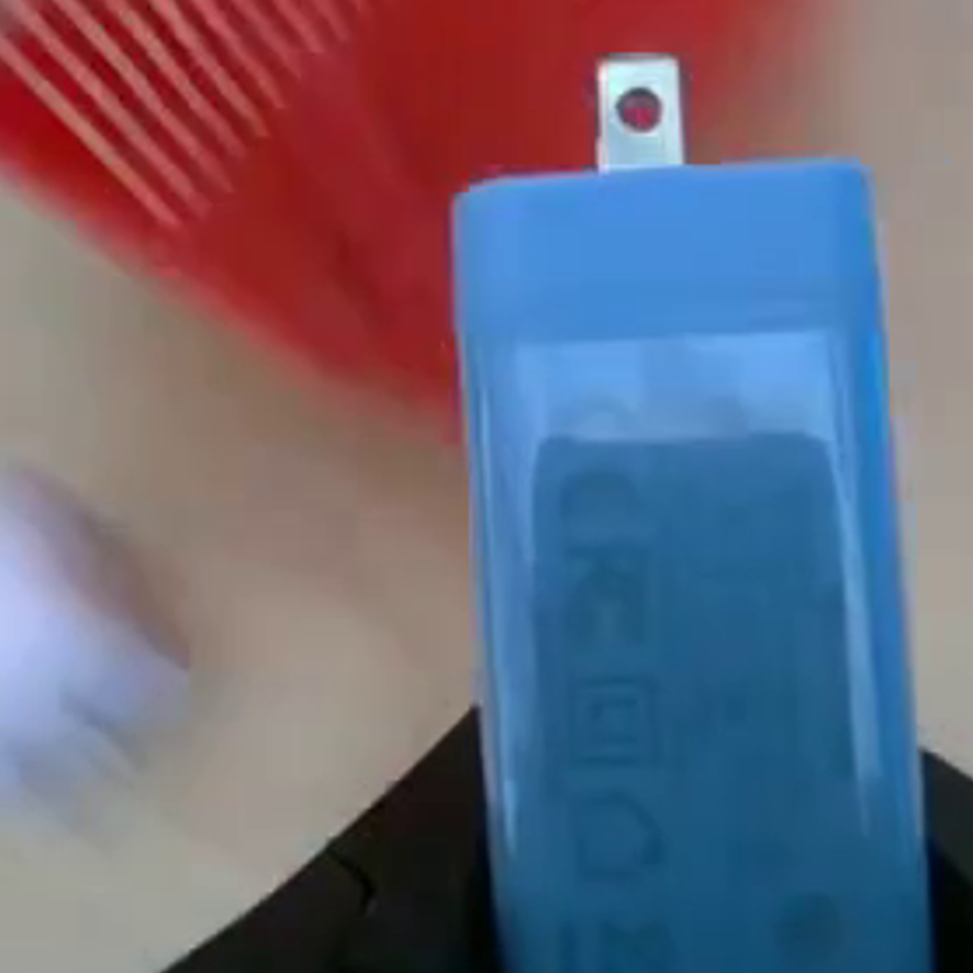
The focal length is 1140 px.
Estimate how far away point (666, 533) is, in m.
0.07
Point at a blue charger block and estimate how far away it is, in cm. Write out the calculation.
Pixel: (670, 320)
Edge pixels: (484, 633), (899, 607)
Apparent span = √((899 - 484)² + (633 - 607)²) = 416 px
Physical span ≈ 2.7 cm
Distance from the camera = focal length × physical span / apparent span = 1140 × 2.7 / 416 = 7.4 cm
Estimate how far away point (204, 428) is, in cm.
22.9
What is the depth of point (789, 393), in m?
0.07
